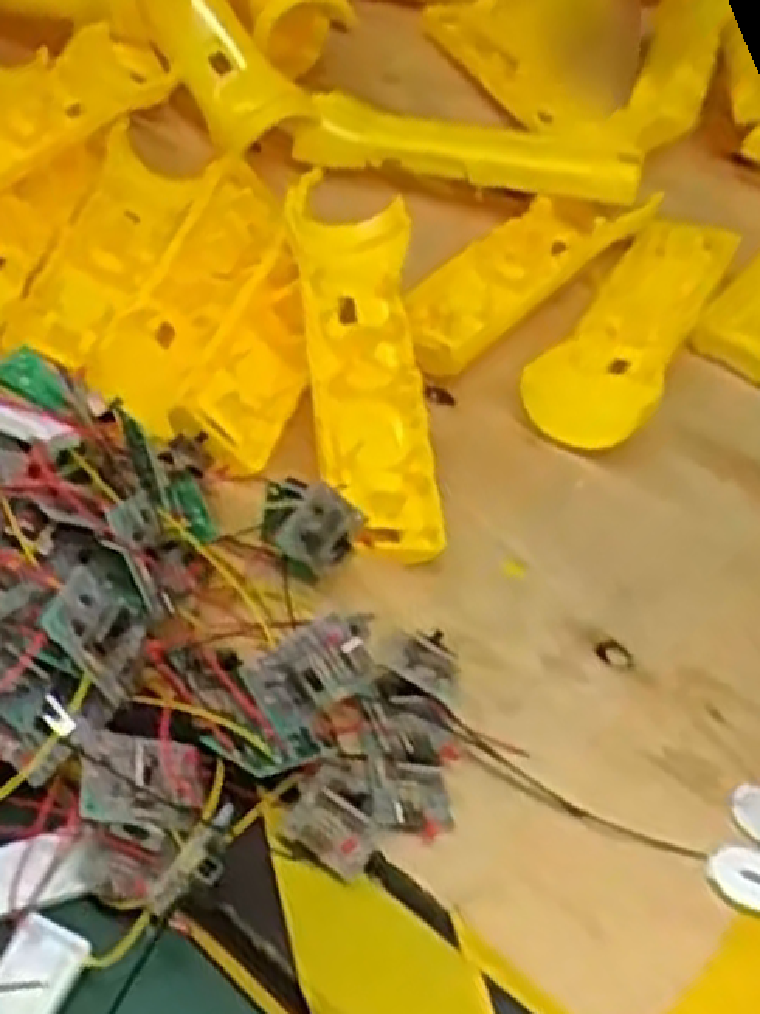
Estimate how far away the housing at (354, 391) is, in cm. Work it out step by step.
Opposite edges: (321, 173), (372, 548)
Actual size ≈ 14.1 cm
Size in the image = √((372 − 321)² + (548 − 173)²) = 378 px
Focal length ≈ 1240 px
Distance from the camera = focal length × actual size / size in the image = 1240 × 14.1 / 378 = 46.3 cm
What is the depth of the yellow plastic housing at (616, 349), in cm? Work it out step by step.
Opposite edges: (729, 231), (551, 439)
Actual size ≈ 11.5 cm
Size in the image = √((729 − 551)² + (439 − 231)²) = 274 px
Distance from the camera = focal length × actual size / size in the image = 1240 × 11.5 / 274 = 52.0 cm
